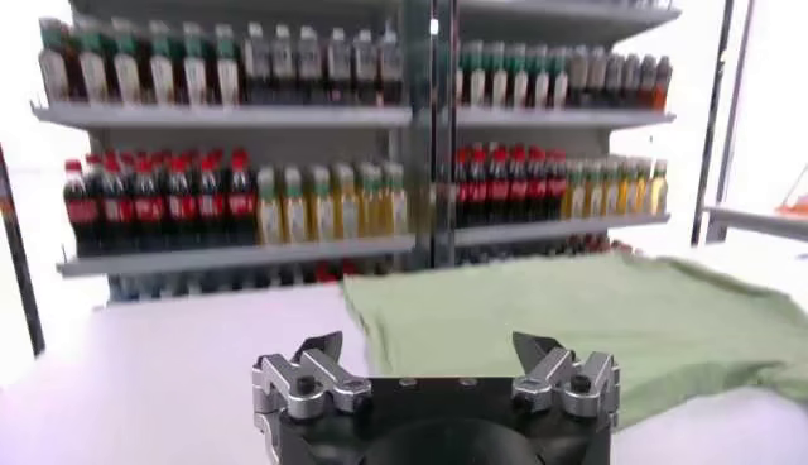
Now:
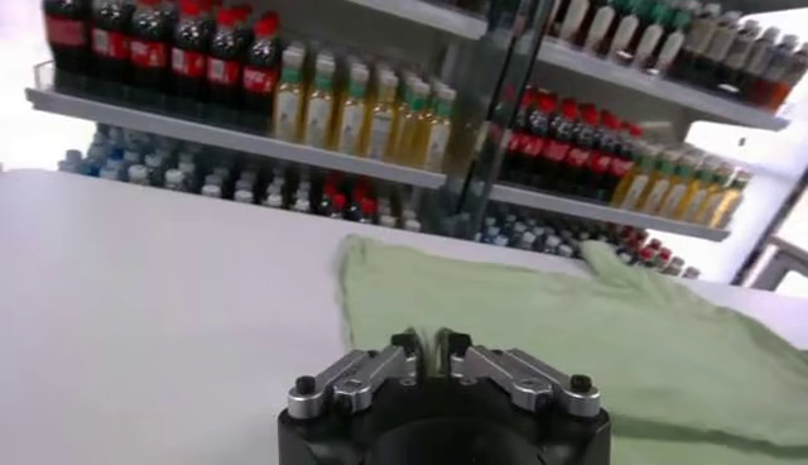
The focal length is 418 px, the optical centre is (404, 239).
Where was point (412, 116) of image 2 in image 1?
[373, 196]
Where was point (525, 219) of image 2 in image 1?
[496, 253]
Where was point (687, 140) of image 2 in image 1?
[610, 151]
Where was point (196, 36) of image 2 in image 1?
[185, 183]
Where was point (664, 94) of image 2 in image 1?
[570, 122]
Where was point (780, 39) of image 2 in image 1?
[642, 60]
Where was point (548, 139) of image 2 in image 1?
[489, 182]
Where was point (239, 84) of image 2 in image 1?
[227, 211]
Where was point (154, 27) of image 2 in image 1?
[152, 186]
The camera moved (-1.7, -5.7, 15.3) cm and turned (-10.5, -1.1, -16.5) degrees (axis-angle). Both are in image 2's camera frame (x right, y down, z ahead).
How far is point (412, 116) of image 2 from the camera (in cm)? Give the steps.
Same point in image 1: (373, 196)
Lens distortion: small
Without the rotation = (373, 196) rotated by (10.5, 1.1, 16.5) degrees = (405, 111)
Disparity in x = 405 − 412 = -7 px, too small to triangulate
Depth by eye ≈ 100.0 cm
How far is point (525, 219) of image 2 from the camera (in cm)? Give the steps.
Same point in image 1: (496, 253)
Lens distortion: small
Without the rotation = (496, 253) rotated by (10.5, 1.1, 16.5) degrees = (508, 204)
Disparity in x = 508 − 525 = -17 px
Pixels from centre = 508 − 404 = 104 px
Depth = (focal length × move right − pixels from centre × move ahead) ÷ disparity = (418 × (-1.7) − 104 × 15.3) ÷ (-17) = (-710.6 − 1591.2) ÷ (-17) = -2301.8 ÷ (-17) = 135.4 cm
